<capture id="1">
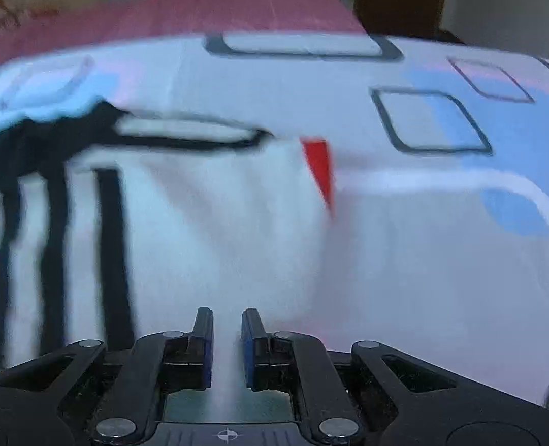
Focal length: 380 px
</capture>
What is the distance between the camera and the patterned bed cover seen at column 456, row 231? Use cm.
22.9 cm
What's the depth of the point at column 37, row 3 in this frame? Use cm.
183.5 cm
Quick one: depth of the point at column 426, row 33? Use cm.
278.7 cm
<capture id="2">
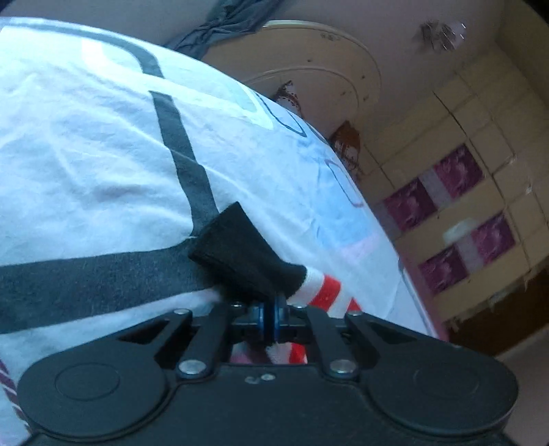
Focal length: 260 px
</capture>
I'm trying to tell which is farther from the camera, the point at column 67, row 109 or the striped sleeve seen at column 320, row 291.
the striped sleeve seen at column 320, row 291
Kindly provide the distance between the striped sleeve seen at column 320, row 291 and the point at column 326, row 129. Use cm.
158.0 cm
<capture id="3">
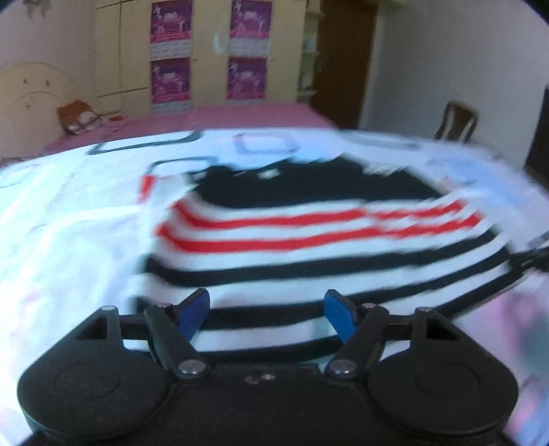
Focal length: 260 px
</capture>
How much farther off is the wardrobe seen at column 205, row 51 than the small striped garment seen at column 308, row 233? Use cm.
161.7 cm
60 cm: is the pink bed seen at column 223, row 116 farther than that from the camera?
yes
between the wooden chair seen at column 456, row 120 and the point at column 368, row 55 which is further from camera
the point at column 368, row 55
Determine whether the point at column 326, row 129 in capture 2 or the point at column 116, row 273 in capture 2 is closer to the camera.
the point at column 116, row 273 in capture 2
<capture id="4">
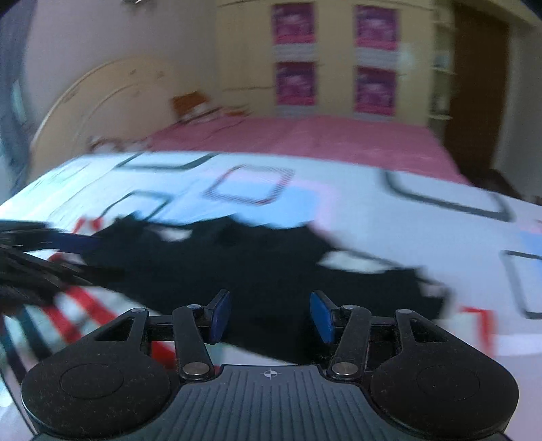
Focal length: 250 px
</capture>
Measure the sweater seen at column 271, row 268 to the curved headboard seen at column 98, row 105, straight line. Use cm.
143.7 cm
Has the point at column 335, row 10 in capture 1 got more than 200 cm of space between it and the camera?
no
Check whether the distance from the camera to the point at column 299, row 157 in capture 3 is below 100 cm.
yes
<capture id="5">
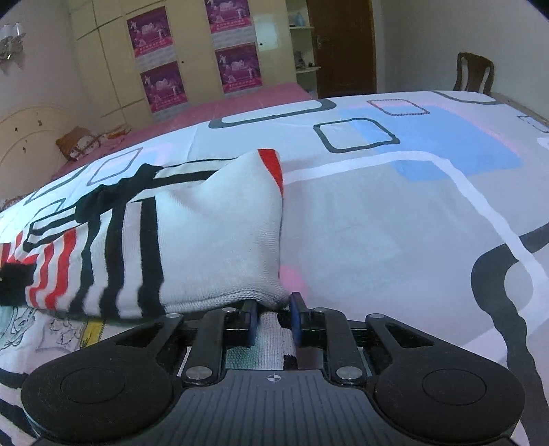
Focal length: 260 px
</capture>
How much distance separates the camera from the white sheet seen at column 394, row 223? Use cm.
18.8 cm
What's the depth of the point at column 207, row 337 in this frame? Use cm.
7.5 cm
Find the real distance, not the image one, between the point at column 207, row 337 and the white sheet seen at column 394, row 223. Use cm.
16.8 cm
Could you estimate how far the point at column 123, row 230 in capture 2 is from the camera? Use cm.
10.5 cm
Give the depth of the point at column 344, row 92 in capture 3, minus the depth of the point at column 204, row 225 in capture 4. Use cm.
255.2 cm
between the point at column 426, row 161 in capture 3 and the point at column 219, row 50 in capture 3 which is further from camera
the point at column 219, row 50 in capture 3
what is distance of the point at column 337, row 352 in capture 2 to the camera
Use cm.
6.6 cm
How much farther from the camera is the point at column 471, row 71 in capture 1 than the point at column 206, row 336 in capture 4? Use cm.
33.0 cm
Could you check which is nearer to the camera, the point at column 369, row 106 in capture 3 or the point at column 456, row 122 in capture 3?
the point at column 456, row 122 in capture 3
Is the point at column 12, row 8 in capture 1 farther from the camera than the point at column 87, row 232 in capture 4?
yes
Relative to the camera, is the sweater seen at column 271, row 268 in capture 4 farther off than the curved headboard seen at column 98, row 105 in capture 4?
no
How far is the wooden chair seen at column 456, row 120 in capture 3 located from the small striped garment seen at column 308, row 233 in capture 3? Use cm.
250.1 cm
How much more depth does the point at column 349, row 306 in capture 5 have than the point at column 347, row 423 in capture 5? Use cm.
10.5 cm
